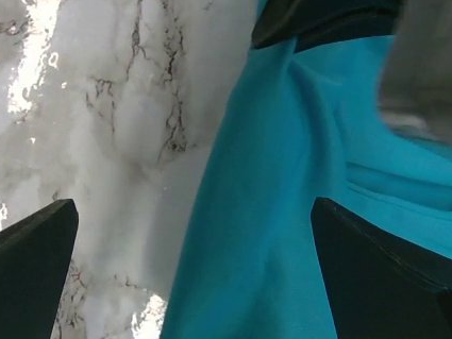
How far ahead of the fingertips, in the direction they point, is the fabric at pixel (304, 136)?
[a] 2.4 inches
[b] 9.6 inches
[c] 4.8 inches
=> a
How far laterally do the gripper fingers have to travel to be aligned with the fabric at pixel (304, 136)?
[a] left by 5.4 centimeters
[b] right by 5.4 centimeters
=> b
